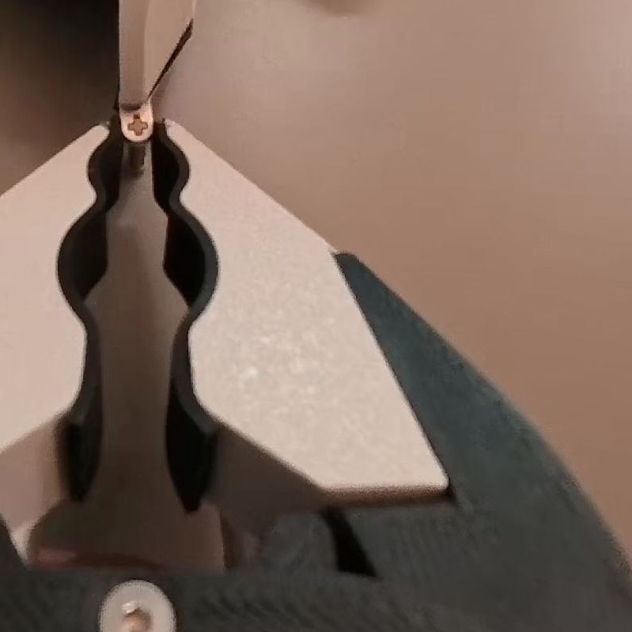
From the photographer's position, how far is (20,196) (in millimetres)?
95

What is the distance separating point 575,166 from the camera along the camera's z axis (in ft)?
0.67

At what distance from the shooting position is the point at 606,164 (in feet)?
0.68

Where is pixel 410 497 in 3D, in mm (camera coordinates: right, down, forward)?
(8, 17, 73)

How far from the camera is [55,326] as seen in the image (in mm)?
78

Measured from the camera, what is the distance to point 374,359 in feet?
0.28

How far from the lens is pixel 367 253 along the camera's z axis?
17.9cm

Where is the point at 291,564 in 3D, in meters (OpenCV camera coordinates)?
(-0.003, 0.021, 0.064)

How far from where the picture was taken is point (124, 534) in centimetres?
14.8

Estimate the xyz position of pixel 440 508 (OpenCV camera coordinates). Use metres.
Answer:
(0.011, 0.018, 0.073)

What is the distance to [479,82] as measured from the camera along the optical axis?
20.2 cm

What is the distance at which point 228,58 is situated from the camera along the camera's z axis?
7.04 inches
